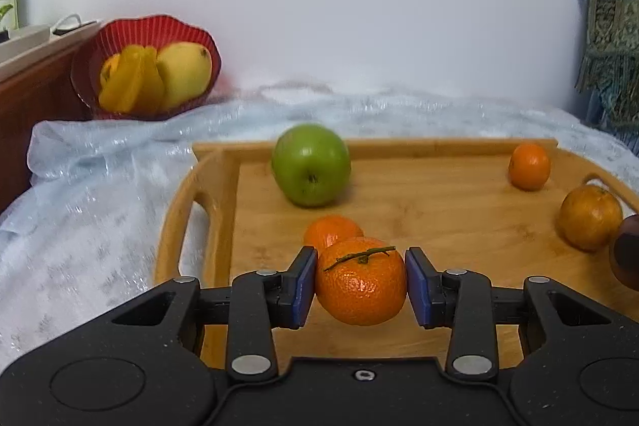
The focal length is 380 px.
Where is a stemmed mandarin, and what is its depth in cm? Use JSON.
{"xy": [361, 291], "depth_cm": 12.6}
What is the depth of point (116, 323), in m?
0.069
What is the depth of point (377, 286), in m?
0.127
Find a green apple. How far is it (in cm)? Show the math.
Location: (311, 165)
Edges: (311, 123), (311, 208)
Size in pixels = 208 - 123 = 85 px
Real size: about 6.1 cm
Depth = focal length * real size / size in pixels = 380 * 6.1 / 85 = 27.3 cm
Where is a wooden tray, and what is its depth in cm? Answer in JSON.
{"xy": [442, 215], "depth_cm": 28.6}
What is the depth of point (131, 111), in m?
0.382
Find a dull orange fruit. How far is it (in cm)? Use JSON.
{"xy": [590, 217], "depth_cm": 23.8}
